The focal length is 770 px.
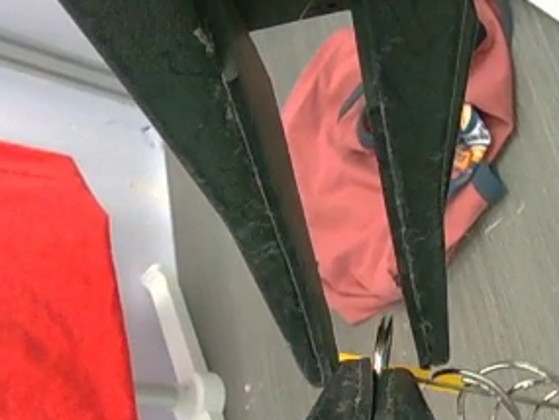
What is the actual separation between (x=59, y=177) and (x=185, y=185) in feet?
0.766

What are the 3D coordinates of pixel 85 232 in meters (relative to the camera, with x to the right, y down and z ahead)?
(-0.166, 0.021, 0.693)

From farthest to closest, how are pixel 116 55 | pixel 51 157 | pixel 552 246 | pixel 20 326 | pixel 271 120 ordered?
pixel 51 157, pixel 20 326, pixel 552 246, pixel 271 120, pixel 116 55

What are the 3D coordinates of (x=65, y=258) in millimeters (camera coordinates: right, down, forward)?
(-177, 42, 672)

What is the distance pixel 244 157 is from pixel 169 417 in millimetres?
741

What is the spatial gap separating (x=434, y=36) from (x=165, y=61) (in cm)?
3.8

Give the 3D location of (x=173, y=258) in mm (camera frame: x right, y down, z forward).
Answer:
(-122, 58, 927)

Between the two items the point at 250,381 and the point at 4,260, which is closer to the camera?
the point at 4,260

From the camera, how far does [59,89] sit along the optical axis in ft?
3.226

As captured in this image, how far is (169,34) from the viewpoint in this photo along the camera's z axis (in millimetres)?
111

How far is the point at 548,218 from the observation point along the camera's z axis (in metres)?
0.508

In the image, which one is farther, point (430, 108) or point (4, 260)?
point (4, 260)

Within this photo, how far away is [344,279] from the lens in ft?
2.059

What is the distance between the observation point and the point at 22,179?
27.27 inches

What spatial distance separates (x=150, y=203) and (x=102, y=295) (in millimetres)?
309

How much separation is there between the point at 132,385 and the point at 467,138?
34.3 cm

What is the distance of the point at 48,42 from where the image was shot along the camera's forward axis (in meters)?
0.958

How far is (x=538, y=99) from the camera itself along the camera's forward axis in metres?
0.534

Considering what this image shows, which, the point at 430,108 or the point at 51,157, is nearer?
the point at 430,108

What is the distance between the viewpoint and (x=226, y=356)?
2.620 feet

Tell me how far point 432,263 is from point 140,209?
854mm

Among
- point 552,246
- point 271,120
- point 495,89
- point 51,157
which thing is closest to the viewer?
point 271,120

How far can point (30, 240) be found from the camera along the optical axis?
664 millimetres
